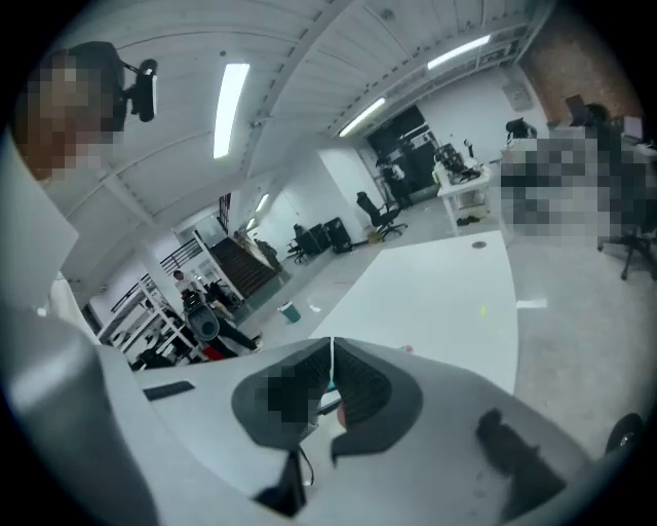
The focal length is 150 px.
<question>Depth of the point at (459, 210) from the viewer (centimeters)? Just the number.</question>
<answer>206</answer>
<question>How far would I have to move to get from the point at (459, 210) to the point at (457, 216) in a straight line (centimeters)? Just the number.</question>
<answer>36</answer>
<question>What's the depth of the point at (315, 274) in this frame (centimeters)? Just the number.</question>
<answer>395</answer>
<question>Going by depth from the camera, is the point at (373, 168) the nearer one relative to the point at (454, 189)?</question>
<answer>No.</answer>
